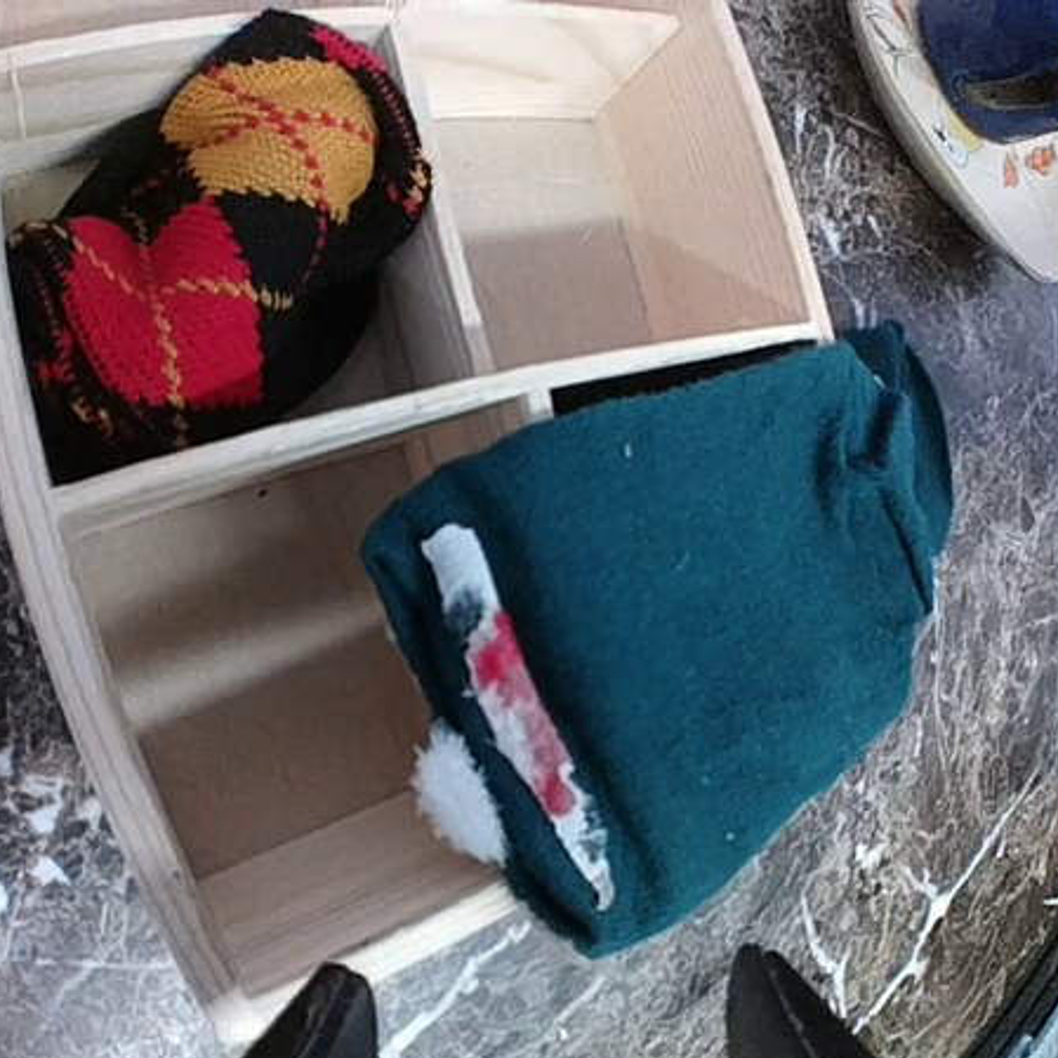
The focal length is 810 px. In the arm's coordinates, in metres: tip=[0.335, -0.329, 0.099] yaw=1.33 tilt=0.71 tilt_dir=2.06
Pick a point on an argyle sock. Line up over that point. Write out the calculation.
Argyle sock: at (213, 236)
Where the gripper would land: (438, 911)
Gap right in the image ~ -0.033 m
Gap up in the image ~ 0.102 m
Image right, in the arm's axes = (cos(yaw), sin(yaw)) = (cos(1.33), sin(1.33)) = (0.238, 0.971)
Image up, in the arm's axes = (-sin(yaw), cos(yaw)) = (-0.971, 0.238)
Move = gap right * image right + gap up * image up = -0.033 * (0.238, 0.971) + 0.102 * (-0.971, 0.238) = (-0.107, -0.008) m
Goal = tip + move = (0.335, -0.329) + (-0.107, -0.008) = (0.228, -0.337) m
Distance to move = sqrt((-0.107)**2 + (-0.008)**2) = 0.107 m
Lined up already (within 0.02 m)? 0.107 >= 0.02, so no
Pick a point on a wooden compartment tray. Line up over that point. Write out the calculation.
Wooden compartment tray: at (12, 472)
Where the gripper would land: (438, 911)
Gap right in the image ~ -0.059 m
Gap up in the image ~ 0.065 m
Image right, in the arm's axes = (cos(yaw), sin(yaw)) = (cos(1.33), sin(1.33)) = (0.238, 0.971)
Image up, in the arm's axes = (-sin(yaw), cos(yaw)) = (-0.971, 0.238)
Move = gap right * image right + gap up * image up = -0.059 * (0.238, 0.971) + 0.065 * (-0.971, 0.238) = (-0.077, -0.042) m
Goal = tip + move = (0.335, -0.329) + (-0.077, -0.042) = (0.258, -0.371) m
Distance to move = sqrt((-0.077)**2 + (-0.042)**2) = 0.088 m
Lined up already (within 0.02 m)? 0.088 >= 0.02, so no
